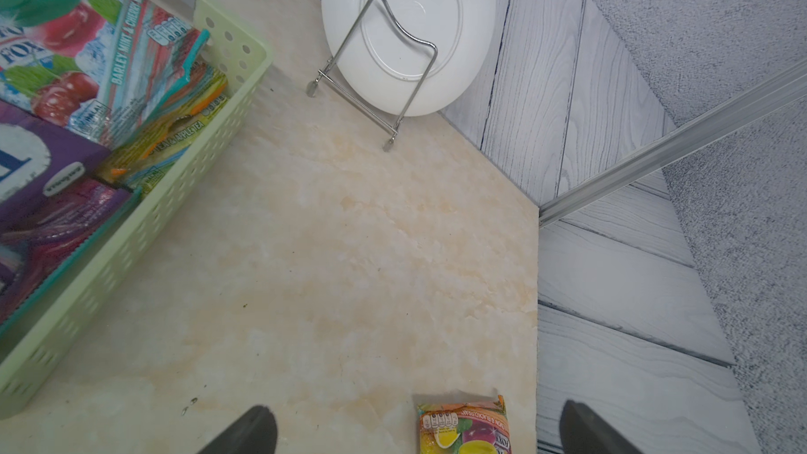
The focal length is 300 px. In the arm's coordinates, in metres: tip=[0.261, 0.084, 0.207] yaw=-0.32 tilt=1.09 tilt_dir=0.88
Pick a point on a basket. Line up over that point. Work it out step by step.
Basket: at (76, 296)
Where the gripper would land: (278, 414)
Offset right in the picture ≈ -0.120 m
Offset up in the picture ≈ 0.044 m
Picture right, in the arm's axes = (cos(yaw), sin(yaw)) = (cos(-0.32), sin(-0.32)) = (0.949, -0.315)
Picture up, in the arm's axes = (-sin(yaw), cos(yaw)) = (0.315, 0.949)
Move = offset right × picture right + offset up × picture up = -0.120 × (0.949, -0.315) + 0.044 × (0.315, 0.949) = (-0.100, 0.080) m
Target = tip + move = (0.261, 0.084) + (-0.100, 0.080) = (0.161, 0.164) m
Length of the move = √((-0.100)² + 0.080²) = 0.128 m
Lined up already (within 0.02 m)? 0.128 ≥ 0.02, so no
